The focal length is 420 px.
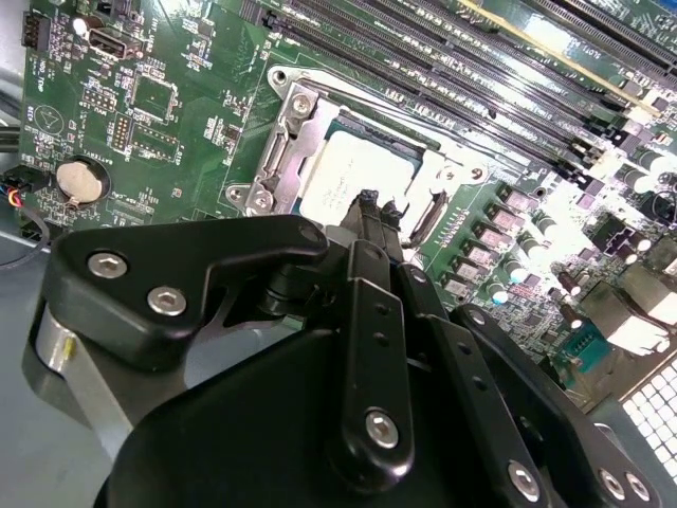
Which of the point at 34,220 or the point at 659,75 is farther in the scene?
the point at 34,220

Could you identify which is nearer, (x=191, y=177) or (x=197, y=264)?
(x=197, y=264)

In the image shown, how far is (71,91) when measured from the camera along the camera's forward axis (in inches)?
6.83

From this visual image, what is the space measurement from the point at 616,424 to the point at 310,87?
0.702 ft

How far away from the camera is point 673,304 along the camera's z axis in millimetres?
186

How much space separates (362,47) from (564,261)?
0.142 metres

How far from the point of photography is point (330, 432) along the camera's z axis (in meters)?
0.064

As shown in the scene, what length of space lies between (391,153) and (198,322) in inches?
4.87

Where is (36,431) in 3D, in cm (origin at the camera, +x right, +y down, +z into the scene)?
(-10.1, 6.0, 14.0)

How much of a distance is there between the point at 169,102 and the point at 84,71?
35 mm

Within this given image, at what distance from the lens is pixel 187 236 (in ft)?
0.290

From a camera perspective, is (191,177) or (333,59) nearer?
(333,59)

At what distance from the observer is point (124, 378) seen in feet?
0.222

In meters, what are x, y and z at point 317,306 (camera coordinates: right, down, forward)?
(-0.005, 0.015, 0.112)

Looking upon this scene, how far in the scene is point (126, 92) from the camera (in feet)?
0.568

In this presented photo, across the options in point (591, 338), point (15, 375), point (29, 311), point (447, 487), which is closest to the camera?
point (447, 487)

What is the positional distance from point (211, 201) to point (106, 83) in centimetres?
6.4

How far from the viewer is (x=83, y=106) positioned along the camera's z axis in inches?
6.94

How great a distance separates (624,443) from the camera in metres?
0.196

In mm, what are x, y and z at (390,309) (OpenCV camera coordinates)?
(12, 13, 94)

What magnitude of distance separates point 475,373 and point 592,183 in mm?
123

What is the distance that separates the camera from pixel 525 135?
17.6 centimetres

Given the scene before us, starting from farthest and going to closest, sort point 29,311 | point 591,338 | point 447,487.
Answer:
point 591,338
point 29,311
point 447,487
